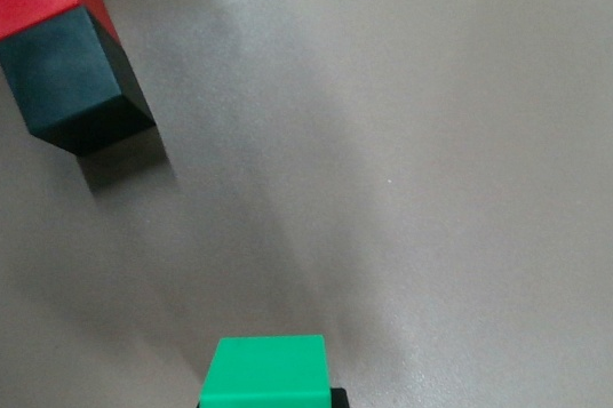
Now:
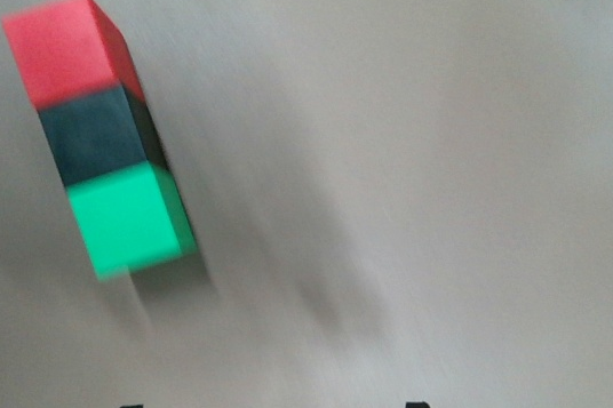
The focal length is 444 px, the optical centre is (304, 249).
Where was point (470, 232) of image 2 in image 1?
[488, 211]
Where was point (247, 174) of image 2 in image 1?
[233, 133]
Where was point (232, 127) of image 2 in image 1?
[219, 81]
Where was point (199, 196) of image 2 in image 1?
[178, 155]
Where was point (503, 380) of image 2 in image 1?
[524, 389]
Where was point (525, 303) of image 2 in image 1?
[553, 298]
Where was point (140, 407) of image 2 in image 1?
on the gripper
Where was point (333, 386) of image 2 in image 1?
hidden
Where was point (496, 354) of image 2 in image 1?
[516, 358]
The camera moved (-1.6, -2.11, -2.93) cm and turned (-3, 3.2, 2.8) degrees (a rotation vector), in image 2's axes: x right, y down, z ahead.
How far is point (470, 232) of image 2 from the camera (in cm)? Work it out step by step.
In image 1: (488, 211)
Lens distortion: small
Corrected for the turn = (488, 211) rotated by (3, -3.2, -2.8) degrees = (458, 180)
Disparity in y = 180 - 232 = -52 px
Pixels from centre = 180 - 249 = -69 px
Depth = (focal length × move down - pixels from centre × move ahead) / disparity = (444 × (-2.11) - (-69) × (-2.93)) / (-52) = (-936.84 - 202.17) / (-52) = -1139.01 / (-52) = 21.9 cm
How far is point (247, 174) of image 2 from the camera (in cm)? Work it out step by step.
In image 1: (233, 133)
Lens distortion: small
Corrected for the turn = (233, 133) rotated by (3, -3.2, -2.8) degrees = (200, 111)
Disparity in y = 111 - 174 = -63 px
Pixels from centre = 111 - 249 = -138 px
Depth = (focal length × move down - pixels from centre × move ahead) / disparity = (444 × (-2.11) - (-138) × (-2.93)) / (-63) = (-936.84 - 404.34) / (-63) = -1341.18 / (-63) = 21.3 cm
